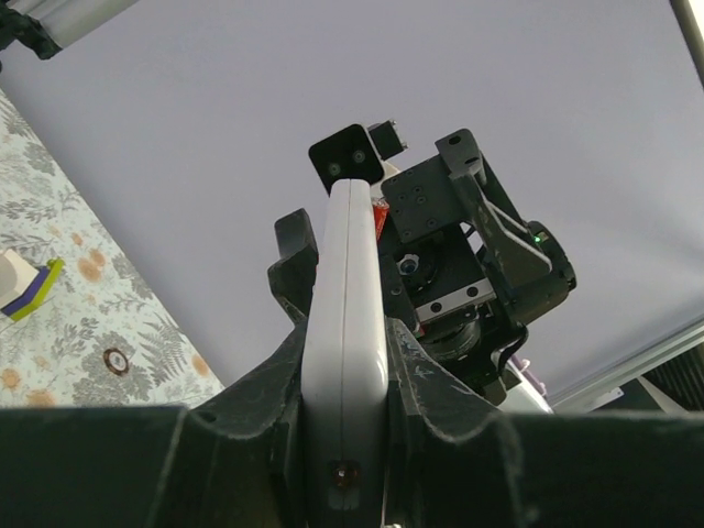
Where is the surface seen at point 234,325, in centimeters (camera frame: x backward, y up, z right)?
(-84.4, -10.9, -20.8)

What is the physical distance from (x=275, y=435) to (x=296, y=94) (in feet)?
2.451

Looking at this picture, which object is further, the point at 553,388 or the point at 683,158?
the point at 553,388

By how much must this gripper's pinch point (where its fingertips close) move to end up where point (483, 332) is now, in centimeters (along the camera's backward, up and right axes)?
(-18.0, -2.8, 9.1)

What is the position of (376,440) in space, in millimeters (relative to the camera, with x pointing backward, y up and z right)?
(-87, -33, 5)

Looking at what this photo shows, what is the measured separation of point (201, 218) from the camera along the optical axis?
0.798 metres

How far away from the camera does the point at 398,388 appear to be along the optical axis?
0.283 ft

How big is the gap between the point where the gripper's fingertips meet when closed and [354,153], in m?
0.186

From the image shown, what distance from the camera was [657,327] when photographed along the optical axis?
0.853 meters

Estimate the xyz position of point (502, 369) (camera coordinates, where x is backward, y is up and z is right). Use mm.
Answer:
(-347, -78, 111)

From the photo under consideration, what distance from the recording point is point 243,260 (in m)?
0.816

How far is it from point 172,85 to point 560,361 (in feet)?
2.697

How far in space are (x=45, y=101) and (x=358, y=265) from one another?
0.832 meters

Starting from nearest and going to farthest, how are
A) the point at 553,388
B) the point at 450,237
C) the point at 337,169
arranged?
the point at 450,237
the point at 337,169
the point at 553,388

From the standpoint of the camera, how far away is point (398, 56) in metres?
0.739

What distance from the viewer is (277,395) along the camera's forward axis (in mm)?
85

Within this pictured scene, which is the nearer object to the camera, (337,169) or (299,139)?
(337,169)

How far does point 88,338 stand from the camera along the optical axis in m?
0.596

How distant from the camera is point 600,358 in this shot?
0.866m

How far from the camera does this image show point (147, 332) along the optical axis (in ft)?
2.364

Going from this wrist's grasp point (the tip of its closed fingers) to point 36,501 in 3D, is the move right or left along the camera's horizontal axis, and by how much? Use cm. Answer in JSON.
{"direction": "left", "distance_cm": 2.1}

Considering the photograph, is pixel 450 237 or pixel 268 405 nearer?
pixel 268 405

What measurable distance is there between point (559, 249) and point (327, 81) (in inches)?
21.44

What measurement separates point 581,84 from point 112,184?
778 mm

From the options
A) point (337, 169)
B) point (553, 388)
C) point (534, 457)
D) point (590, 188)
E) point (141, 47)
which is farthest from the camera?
point (553, 388)

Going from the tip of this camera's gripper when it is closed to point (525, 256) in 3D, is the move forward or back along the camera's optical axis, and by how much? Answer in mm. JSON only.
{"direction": "forward", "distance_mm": 56}

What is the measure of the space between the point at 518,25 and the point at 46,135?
766 mm
